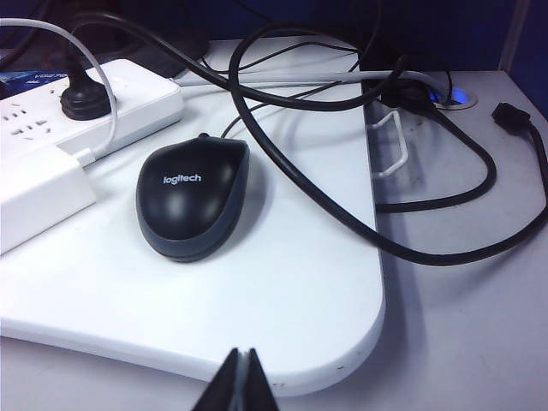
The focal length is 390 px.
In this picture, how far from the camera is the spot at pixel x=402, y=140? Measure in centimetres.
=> 34.5
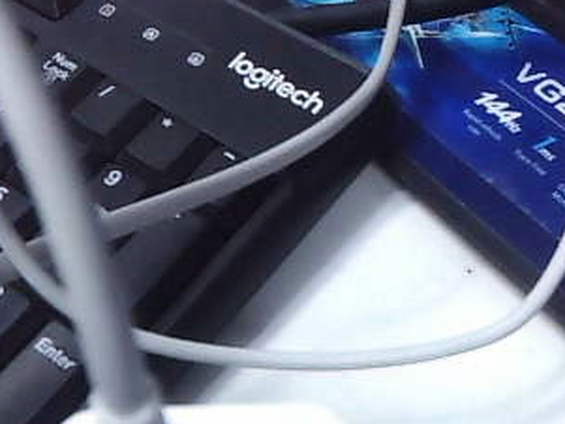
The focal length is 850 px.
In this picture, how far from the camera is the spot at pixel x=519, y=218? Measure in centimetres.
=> 21.1
